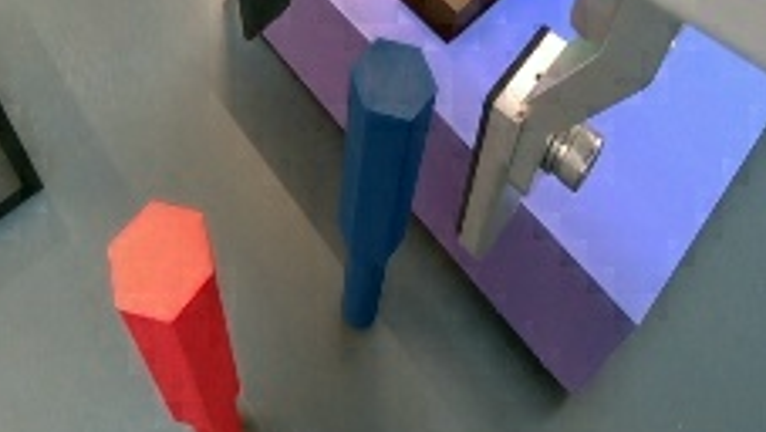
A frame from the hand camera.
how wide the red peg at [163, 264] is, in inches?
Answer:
I'd estimate 0.7 in.
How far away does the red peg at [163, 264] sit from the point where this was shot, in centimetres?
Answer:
About 10.8 cm from the camera.
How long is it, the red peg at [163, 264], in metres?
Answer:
0.055 m end to end.
